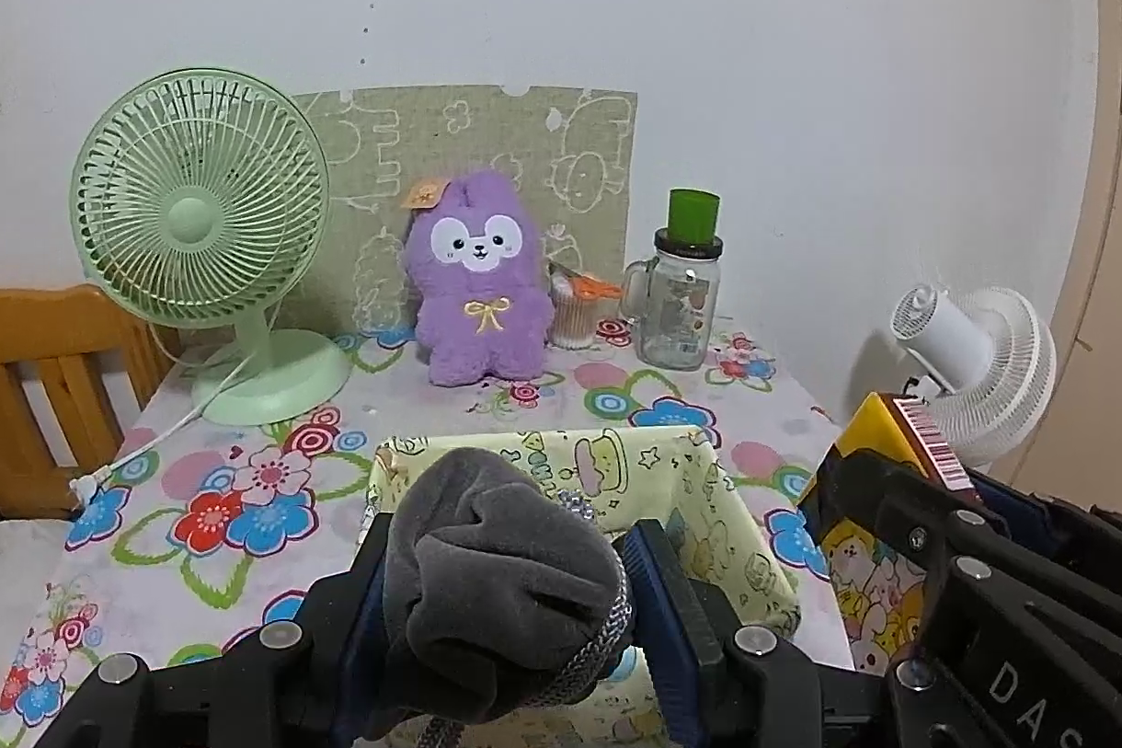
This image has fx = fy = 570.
> If the picture were rotated 270 degrees clockwise, would the purple plush toy appear below or above the green fan? Return JSON.
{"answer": "above"}
> Would moving the gripper rightward in the image take it from the green fan toward the purple plush toy? Return JSON.
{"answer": "yes"}
